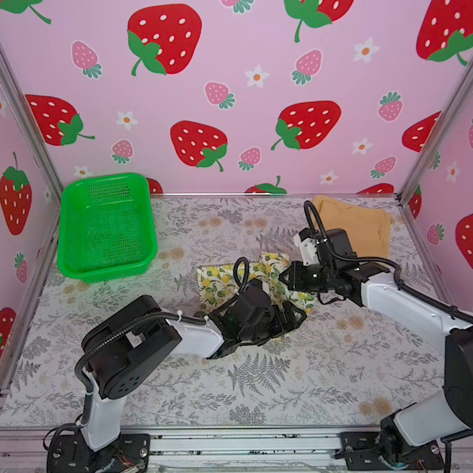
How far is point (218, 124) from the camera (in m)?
1.06
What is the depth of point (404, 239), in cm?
113.3
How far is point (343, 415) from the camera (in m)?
0.81
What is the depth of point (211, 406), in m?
0.82
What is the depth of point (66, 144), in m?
1.11
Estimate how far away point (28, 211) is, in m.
1.07
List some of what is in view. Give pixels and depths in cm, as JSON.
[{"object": "green plastic basket", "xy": [107, 232], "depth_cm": 113.8}]
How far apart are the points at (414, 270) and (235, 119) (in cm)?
68.9
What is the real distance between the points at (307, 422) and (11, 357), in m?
0.75
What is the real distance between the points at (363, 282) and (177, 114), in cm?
70.6
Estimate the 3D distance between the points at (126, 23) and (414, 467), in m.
1.16
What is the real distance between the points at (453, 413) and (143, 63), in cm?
95.9
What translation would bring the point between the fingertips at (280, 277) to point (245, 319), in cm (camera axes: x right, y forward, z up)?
-10.2, -16.9, -6.5
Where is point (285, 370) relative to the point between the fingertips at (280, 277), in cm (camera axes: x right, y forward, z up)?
0.7, -3.5, -22.1
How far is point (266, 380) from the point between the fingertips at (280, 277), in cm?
24.8
